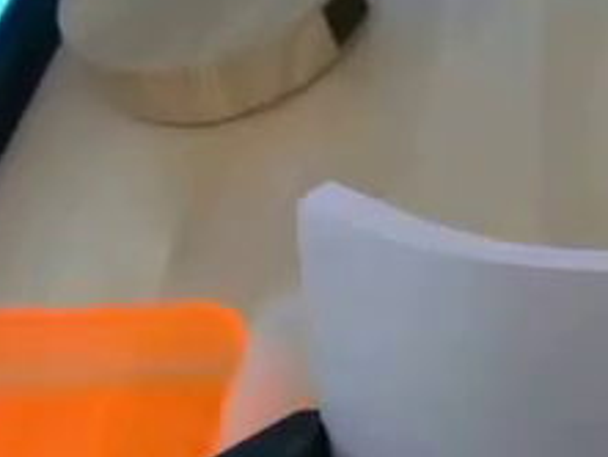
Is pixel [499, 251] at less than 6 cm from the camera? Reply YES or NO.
NO.
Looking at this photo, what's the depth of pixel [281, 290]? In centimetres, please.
33.3 cm.
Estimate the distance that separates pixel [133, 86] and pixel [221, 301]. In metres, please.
0.116 m.
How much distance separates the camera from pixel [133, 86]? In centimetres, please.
40.5 cm.
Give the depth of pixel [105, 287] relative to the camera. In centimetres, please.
36.3 cm.
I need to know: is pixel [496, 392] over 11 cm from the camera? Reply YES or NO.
NO.
